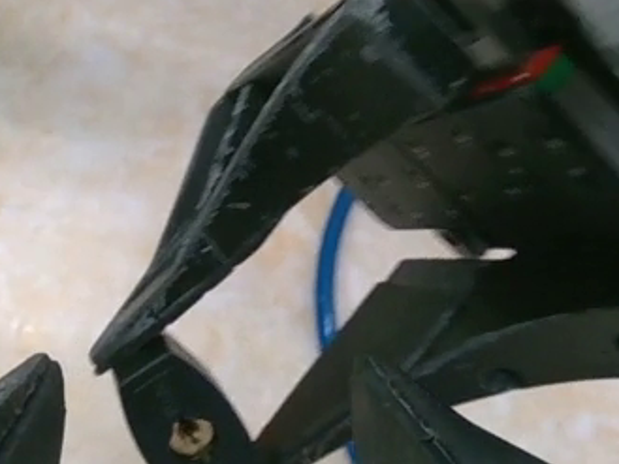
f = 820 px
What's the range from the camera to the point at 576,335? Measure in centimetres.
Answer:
Approx. 16 centimetres
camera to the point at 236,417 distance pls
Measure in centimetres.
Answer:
Approx. 19 centimetres
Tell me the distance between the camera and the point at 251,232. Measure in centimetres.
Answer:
Approx. 17 centimetres
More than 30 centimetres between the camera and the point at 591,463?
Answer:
Yes
